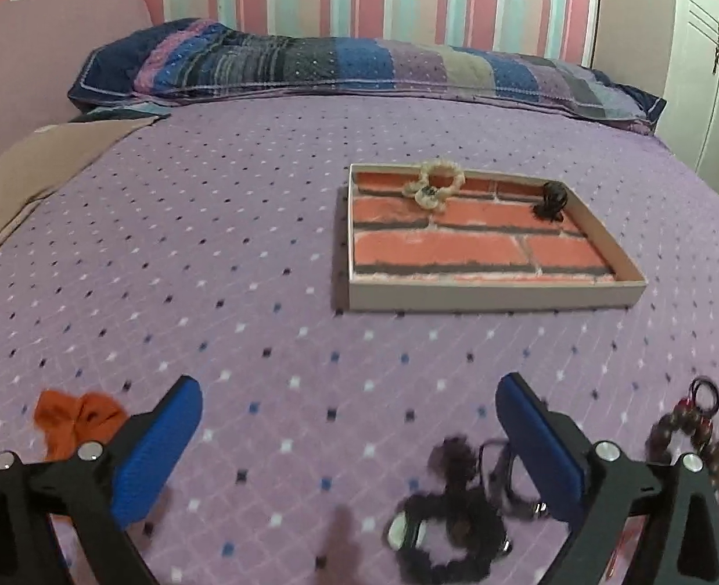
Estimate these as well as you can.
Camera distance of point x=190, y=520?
168 millimetres

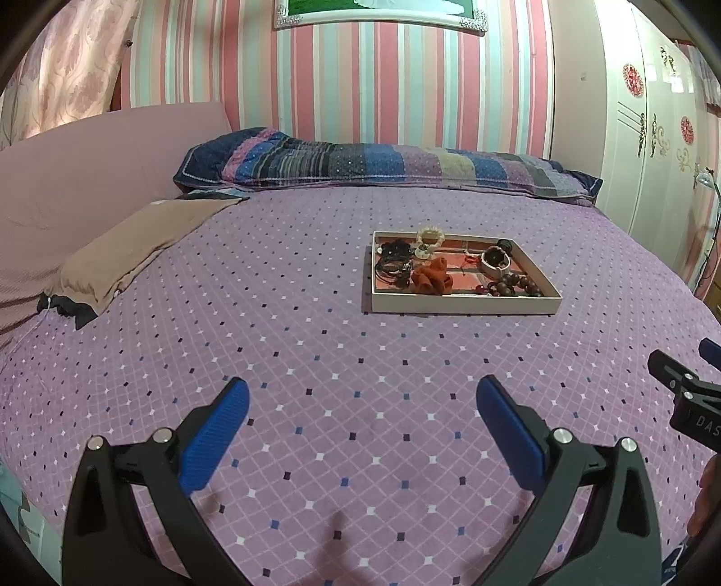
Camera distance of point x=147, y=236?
640 millimetres

